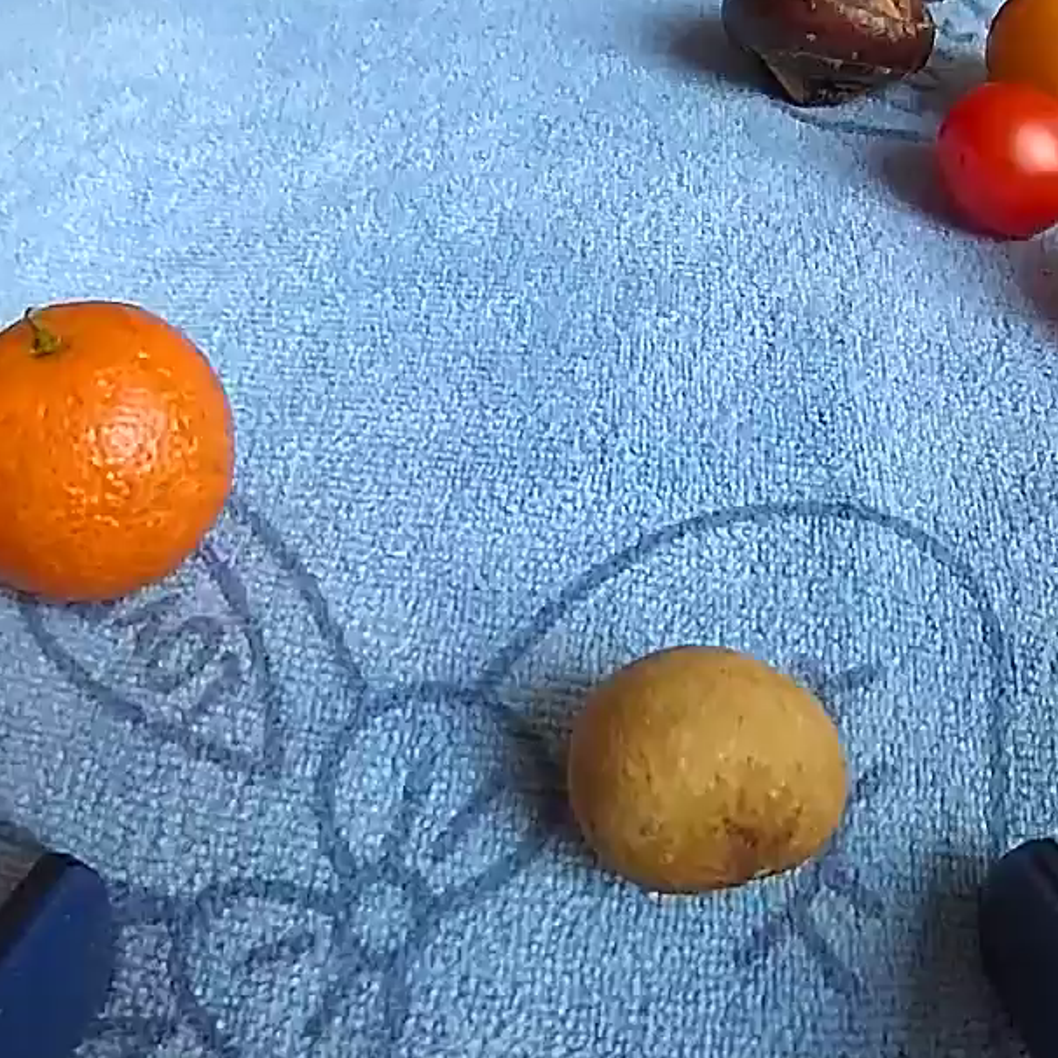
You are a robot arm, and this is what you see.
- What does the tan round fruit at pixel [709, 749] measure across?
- 2.7cm
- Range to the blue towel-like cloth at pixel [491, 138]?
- 18.3cm
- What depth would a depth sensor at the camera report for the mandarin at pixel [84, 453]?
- 11.4cm
